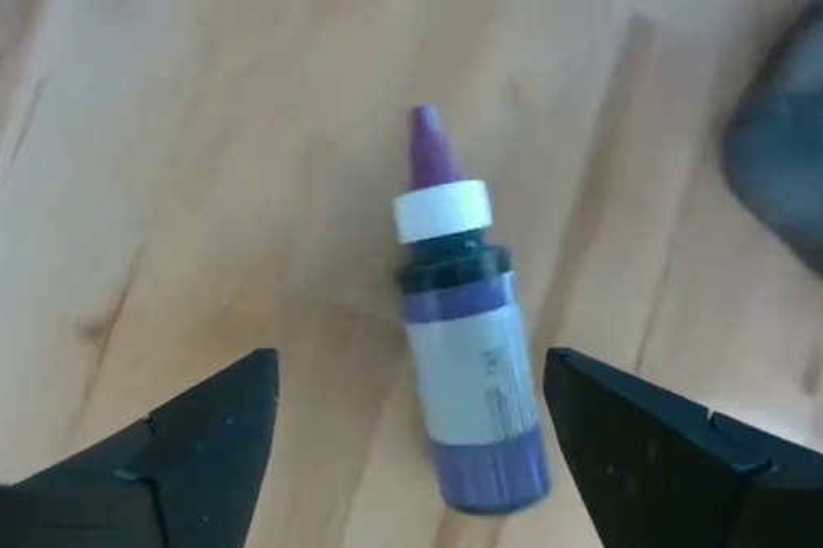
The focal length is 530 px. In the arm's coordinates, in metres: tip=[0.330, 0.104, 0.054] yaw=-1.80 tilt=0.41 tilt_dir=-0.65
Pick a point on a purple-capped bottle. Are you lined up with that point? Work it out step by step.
Purple-capped bottle: at (465, 329)
Going straight down, the gripper lands at: (373, 348)
Offset right in the image ≈ 0.022 m
Offset up in the image ≈ 0.007 m
Image right, in the arm's axes = (cos(yaw), sin(yaw)) = (cos(-1.80), sin(-1.80)) = (-0.227, -0.974)
Image up, in the arm's axes = (-sin(yaw), cos(yaw)) = (0.974, -0.227)
Move = offset right * image right + offset up * image up = 0.022 * (-0.227, -0.974) + 0.007 * (0.974, -0.227) = (0.002, -0.023) m
Target = tip + move = (0.330, 0.104) + (0.002, -0.023) = (0.332, 0.081) m
Length of the move = sqrt(0.002^2 + (-0.023)^2) = 0.023 m
Lined up (within 0.02 m)? 0.023 >= 0.02, so no
